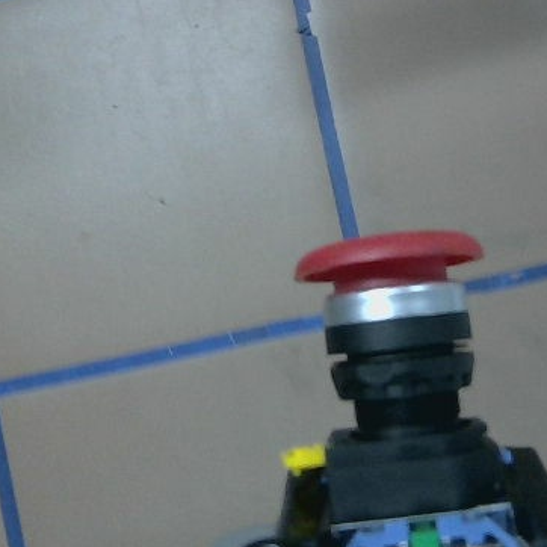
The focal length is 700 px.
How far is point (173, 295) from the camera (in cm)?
42.7
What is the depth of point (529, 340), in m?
0.421
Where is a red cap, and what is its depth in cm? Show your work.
Position in the image: (395, 259)
Endpoints: (297, 271), (480, 249)
Size in pixels = √((480 − 297)² + (271 − 249)²) = 184 px
Real size ≈ 3.7 cm
Distance = focal length × real size / size in pixels = 700 × 3.7 / 184 = 14.1 cm
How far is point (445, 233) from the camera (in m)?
0.135
